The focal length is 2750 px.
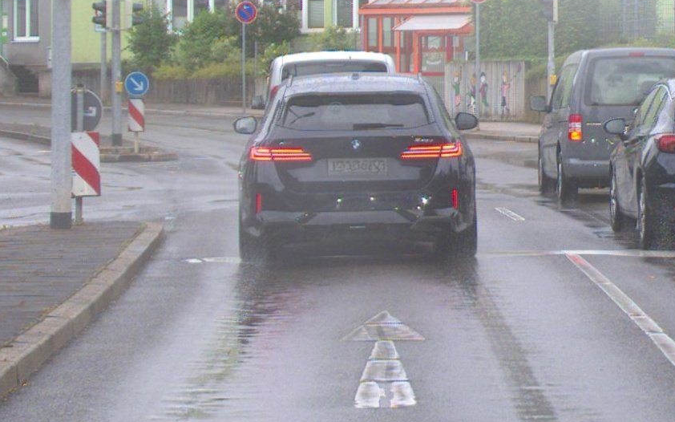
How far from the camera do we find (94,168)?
25.7m

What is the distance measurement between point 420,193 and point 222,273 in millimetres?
1631

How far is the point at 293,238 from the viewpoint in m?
21.0

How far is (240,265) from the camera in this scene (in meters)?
21.2

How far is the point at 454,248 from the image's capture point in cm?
2096

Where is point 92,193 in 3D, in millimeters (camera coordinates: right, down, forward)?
(-2264, -158, 25631)

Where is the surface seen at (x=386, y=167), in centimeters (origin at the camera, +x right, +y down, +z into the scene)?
(37, -33, 2096)

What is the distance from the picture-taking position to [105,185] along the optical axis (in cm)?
2604

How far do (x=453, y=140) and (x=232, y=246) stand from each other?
3.24 meters

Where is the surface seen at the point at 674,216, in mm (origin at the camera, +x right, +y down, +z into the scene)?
(2746, 43, 22317)

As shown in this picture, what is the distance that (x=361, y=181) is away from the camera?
68.7 feet

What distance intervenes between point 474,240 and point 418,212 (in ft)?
1.61

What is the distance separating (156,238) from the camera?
22.9 m

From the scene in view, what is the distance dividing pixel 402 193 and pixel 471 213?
555mm

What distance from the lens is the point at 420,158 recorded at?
824 inches

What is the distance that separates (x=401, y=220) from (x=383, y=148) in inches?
21.9

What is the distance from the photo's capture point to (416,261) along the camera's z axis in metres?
21.2
